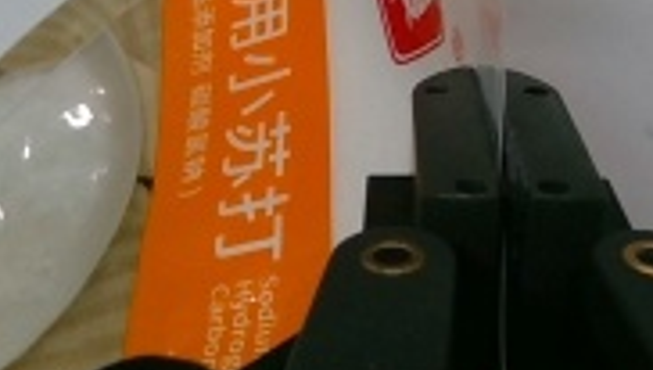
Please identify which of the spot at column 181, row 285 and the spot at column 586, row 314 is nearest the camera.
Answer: The spot at column 586, row 314 is closer to the camera.
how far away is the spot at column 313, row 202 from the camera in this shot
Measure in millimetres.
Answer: I'd say 182 mm.
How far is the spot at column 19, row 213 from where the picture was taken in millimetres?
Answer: Somewhere near 207 mm.
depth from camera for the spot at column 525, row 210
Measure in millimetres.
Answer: 79 mm, roughly.
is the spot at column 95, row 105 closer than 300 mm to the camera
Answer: yes
